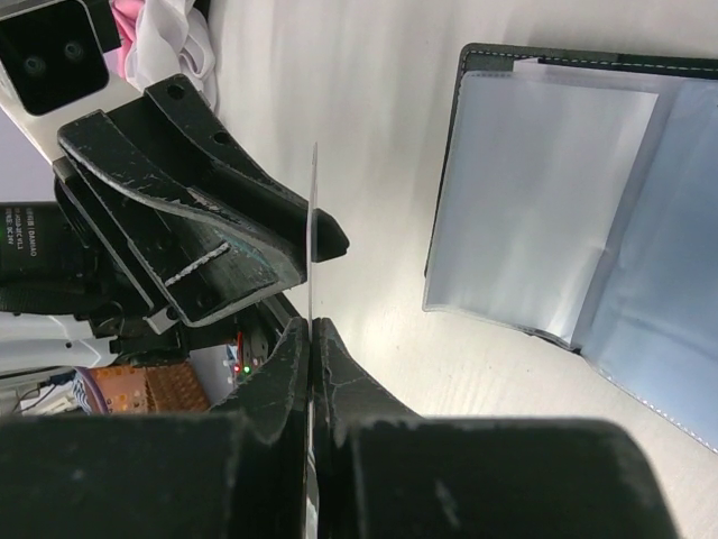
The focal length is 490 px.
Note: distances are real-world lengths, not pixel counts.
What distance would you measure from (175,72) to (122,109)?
372 millimetres

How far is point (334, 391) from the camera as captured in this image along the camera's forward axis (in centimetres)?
8.8

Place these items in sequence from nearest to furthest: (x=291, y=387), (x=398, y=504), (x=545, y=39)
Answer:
(x=398, y=504) < (x=291, y=387) < (x=545, y=39)

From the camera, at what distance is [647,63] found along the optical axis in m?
0.158

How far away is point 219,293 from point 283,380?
0.117 metres

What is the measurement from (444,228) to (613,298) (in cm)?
7.1

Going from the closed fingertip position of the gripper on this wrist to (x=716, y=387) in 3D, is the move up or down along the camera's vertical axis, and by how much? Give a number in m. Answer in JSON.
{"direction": "down", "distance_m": 0.019}

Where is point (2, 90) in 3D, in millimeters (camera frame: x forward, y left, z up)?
(200, 157, 79)

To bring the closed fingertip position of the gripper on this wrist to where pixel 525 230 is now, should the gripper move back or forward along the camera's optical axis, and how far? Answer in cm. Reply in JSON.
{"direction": "forward", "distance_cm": 5.0}

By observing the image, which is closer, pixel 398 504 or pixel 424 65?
pixel 398 504

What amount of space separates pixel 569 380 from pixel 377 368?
144 millimetres

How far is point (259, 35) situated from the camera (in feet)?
1.397

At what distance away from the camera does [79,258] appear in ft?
0.844

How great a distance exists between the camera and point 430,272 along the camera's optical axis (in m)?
0.224

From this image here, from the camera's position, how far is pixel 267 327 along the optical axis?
1.565 feet

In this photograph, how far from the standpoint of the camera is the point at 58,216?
253 mm

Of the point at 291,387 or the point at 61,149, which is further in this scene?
the point at 61,149

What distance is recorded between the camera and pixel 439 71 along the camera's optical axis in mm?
242

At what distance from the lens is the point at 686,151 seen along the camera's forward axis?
0.508ft

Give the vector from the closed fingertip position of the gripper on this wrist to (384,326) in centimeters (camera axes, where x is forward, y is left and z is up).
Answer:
(16.2, -3.0, -1.9)

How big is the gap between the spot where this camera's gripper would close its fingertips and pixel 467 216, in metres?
0.094

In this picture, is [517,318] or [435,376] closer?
[517,318]

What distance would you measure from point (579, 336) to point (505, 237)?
47 millimetres

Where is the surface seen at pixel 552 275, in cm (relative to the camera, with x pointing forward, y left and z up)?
(19.9, -7.6, -0.2)

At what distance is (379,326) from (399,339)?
0.022 meters

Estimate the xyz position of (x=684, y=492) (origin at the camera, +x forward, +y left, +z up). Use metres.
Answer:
(0.169, -0.107, -0.074)

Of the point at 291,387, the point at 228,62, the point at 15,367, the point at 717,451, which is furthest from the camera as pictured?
the point at 228,62
